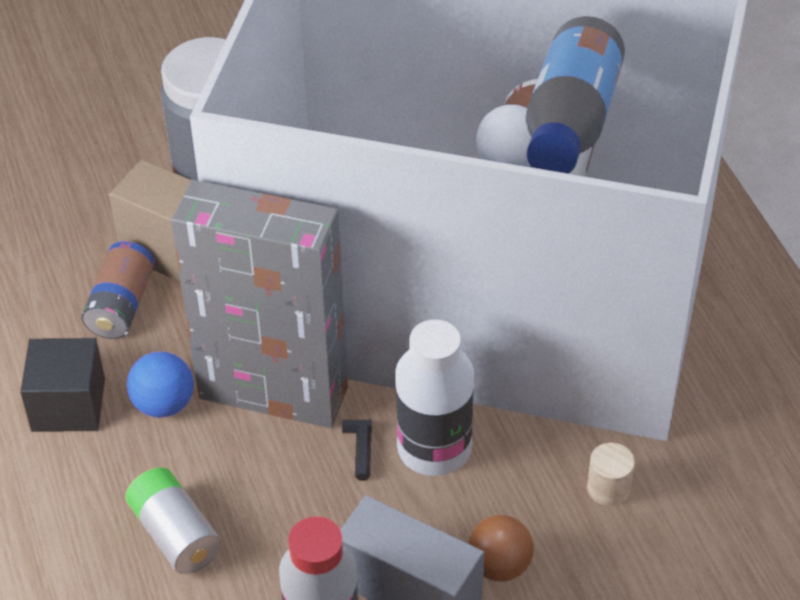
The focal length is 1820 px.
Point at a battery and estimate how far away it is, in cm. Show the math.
Location: (173, 520)
Opposite edges: (140, 475), (205, 565)
Span in the image = sqrt((205 - 140)^2 + (565 - 475)^2) = 111 px
Physical span: about 6.8 cm
Distance from the camera = focal length * physical span / span in the image = 1820 * 6.8 / 111 = 111.5 cm
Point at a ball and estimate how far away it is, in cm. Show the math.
Location: (503, 547)
Opposite edges: (489, 517), (517, 576)
Span in the image = sqrt((517 - 489)^2 + (576 - 517)^2) = 65 px
Physical span: about 3.9 cm
Distance from the camera = focal length * physical span / span in the image = 1820 * 3.9 / 65 = 109.2 cm
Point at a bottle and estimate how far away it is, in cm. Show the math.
Location: (434, 400)
Opposite edges: (396, 398), (472, 398)
Span in the image = 472 - 396 = 76 px
Physical span: about 4.7 cm
Distance from the camera = focal length * physical span / span in the image = 1820 * 4.7 / 76 = 112.6 cm
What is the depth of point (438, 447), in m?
1.136
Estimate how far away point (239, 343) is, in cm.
114.2
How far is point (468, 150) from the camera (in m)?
1.301
